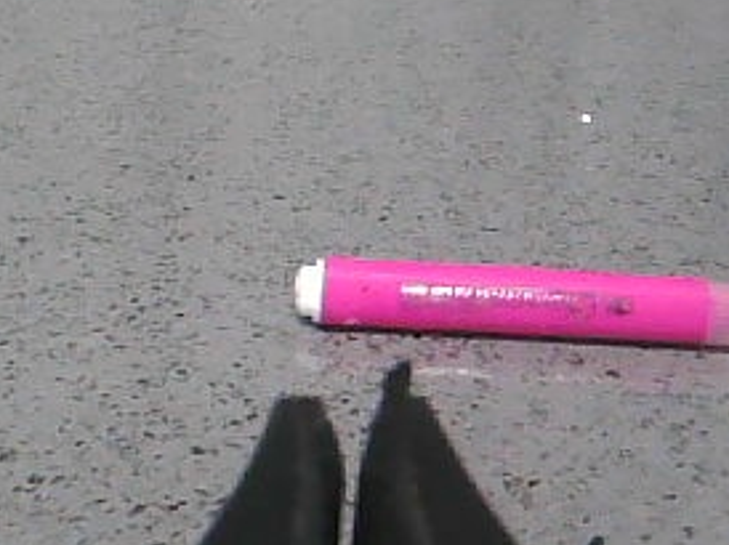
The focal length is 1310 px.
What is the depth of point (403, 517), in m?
0.09
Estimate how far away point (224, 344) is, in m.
0.30
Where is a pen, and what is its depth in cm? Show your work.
Location: (344, 291)
Edges: (573, 337), (577, 273)
Size in the image = √((577 − 573)² + (337 − 273)²) = 64 px
Physical size ≈ 1.5 cm
Depth = focal length × physical size / size in the image = 1310 × 1.5 / 64 = 30.7 cm
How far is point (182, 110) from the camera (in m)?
0.43
